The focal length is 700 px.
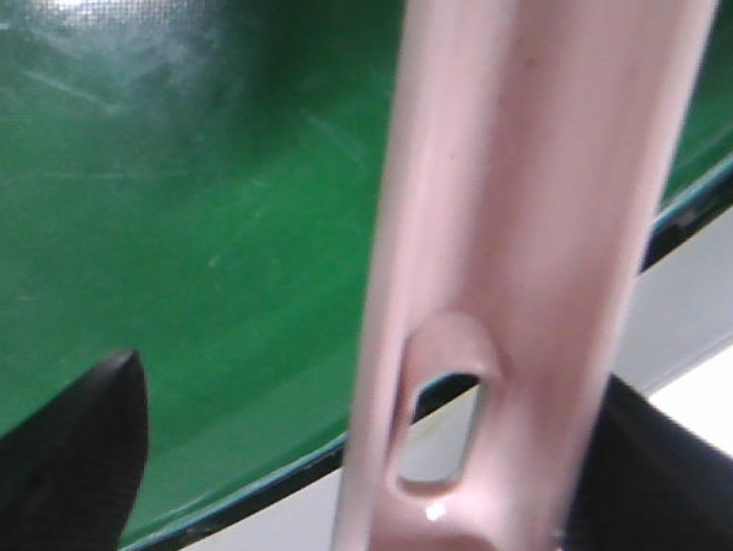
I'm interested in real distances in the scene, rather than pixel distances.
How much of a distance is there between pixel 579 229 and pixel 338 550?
6.4 centimetres

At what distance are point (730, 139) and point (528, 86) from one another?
9.5cm

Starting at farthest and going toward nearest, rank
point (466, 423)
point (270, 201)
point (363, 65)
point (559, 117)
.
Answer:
point (466, 423) > point (270, 201) > point (363, 65) > point (559, 117)

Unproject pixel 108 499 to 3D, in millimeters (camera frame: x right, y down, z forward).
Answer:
(-33, 28, 90)

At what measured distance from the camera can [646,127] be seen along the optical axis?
0.10m

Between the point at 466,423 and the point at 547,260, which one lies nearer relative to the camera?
the point at 547,260

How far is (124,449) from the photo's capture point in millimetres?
95

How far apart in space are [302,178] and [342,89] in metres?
0.03

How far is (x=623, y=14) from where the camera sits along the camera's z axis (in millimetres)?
92

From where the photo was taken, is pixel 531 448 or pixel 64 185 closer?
pixel 531 448

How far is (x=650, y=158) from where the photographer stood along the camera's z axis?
0.308 feet

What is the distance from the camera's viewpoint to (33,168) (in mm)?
172

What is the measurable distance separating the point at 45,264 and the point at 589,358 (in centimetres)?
15.4

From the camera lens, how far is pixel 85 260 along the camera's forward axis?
7.61 inches

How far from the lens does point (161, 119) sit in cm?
16.4

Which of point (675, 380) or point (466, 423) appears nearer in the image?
point (675, 380)

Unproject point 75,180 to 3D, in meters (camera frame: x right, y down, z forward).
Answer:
(-0.074, -0.024, 0.174)

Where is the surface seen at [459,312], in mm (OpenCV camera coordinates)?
(14, 6, 107)

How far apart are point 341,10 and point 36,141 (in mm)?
81

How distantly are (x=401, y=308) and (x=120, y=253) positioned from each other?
0.372 ft

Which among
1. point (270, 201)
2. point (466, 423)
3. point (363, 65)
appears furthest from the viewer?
point (466, 423)

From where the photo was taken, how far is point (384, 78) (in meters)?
0.16

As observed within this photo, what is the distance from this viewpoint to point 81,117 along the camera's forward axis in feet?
0.53
